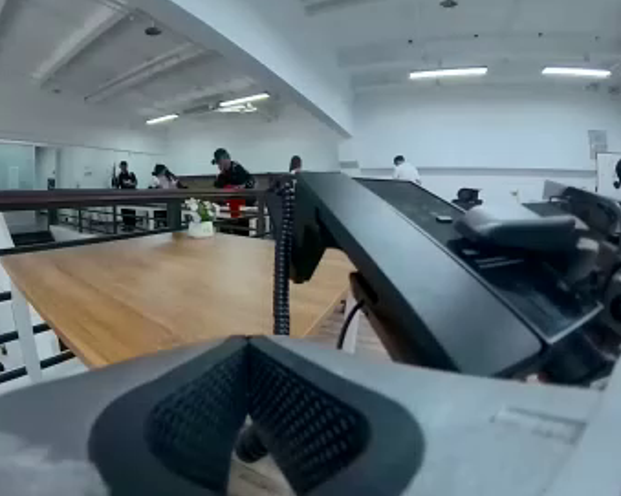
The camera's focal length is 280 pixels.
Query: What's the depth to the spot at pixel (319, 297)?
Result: Its depth is about 68.5 cm.
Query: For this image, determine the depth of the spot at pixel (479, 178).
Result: The camera is 486.0 cm from the spot at pixel (479, 178).
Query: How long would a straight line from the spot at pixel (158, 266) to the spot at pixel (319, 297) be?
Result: Around 49.2 cm, point to point.
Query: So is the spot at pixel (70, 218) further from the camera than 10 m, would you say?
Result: No
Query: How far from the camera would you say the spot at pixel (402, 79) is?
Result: 474.4 cm, roughly.
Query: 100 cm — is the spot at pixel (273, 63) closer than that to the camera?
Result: No
